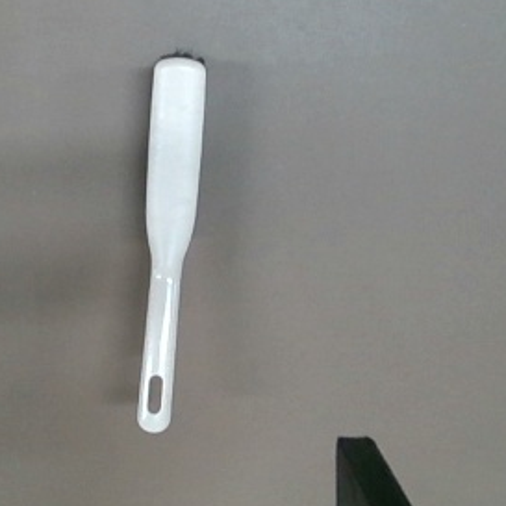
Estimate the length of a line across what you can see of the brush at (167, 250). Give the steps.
True size: about 27.7 cm
Edge pixels: (155, 433), (180, 55)
Size in the image = sqrt((180 - 155)^2 + (433 - 55)^2) = 379 px
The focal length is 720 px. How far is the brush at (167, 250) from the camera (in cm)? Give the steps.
Depth = focal length * true size / size in the image = 720 * 27.7 / 379 = 52.6 cm
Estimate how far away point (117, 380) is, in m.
0.613
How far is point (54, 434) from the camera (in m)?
0.624
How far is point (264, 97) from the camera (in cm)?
56.8
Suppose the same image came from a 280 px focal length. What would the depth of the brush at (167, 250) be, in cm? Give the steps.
Depth = focal length * true size / size in the image = 280 * 27.7 / 379 = 20.5 cm
